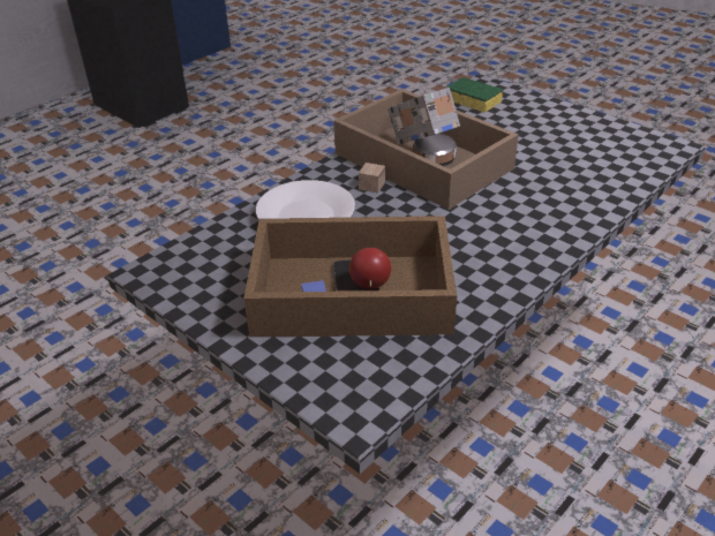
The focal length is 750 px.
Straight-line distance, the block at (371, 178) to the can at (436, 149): sixteen centimetres.
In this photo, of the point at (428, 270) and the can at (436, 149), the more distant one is the can at (436, 149).
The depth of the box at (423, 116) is one hundred thirty-seven centimetres.
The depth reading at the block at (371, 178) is one hundred thirty-nine centimetres.
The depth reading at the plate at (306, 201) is one hundred thirty-eight centimetres.
